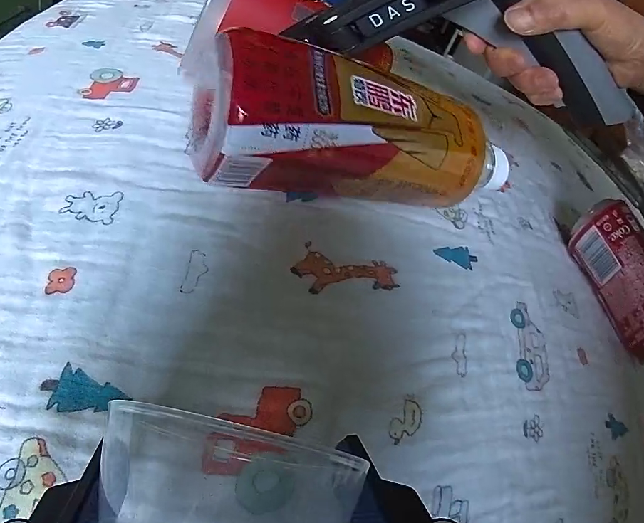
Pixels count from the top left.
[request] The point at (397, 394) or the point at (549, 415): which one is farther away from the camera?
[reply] The point at (549, 415)
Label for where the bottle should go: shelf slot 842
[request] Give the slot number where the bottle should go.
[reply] The bottle should go in shelf slot 842.
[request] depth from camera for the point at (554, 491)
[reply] 0.170m
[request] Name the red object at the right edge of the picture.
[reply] A red drink can
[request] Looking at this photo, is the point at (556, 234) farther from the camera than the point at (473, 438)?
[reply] Yes
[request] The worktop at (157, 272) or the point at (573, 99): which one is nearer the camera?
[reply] The worktop at (157, 272)
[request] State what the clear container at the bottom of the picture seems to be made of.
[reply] It seems to be made of clear plastic.
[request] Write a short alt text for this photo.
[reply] A hand holds a gripper near a bottle with a red and yellow label, lying on a white cloth printed with animals, trees and vehicles.
